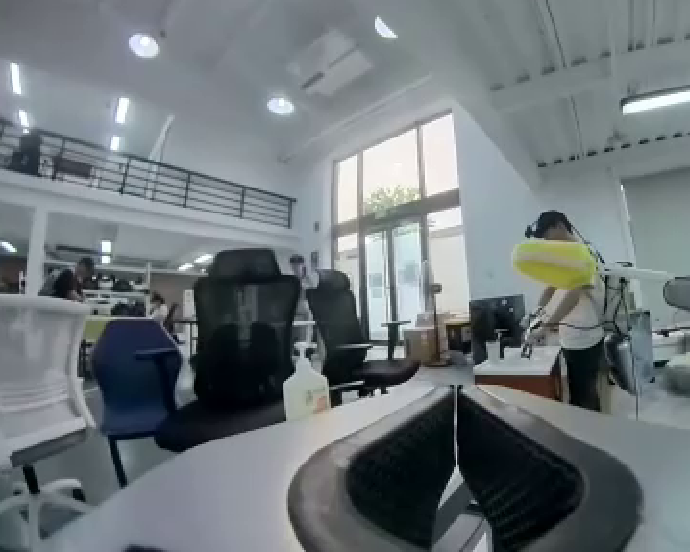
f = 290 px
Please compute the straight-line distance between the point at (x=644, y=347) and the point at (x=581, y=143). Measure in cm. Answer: 256 centimetres
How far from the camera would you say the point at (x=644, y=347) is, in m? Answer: 1.92 metres
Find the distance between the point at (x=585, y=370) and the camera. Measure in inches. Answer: 48 inches
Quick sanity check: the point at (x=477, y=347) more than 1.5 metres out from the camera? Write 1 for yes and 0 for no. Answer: 1
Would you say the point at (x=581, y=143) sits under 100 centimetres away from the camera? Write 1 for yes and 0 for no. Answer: 0
